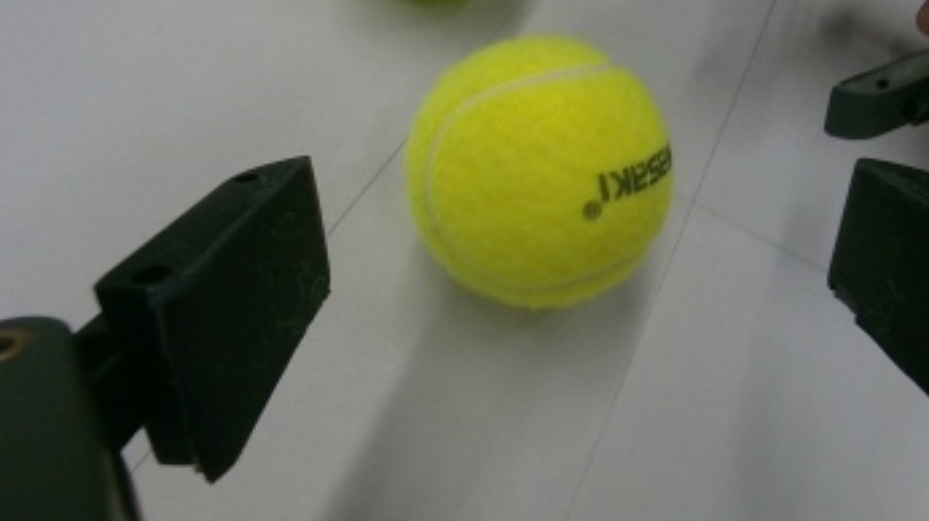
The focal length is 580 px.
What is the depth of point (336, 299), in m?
0.154
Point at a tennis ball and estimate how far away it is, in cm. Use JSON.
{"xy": [535, 151], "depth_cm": 11.7}
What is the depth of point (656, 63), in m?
0.234
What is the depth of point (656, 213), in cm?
13.1
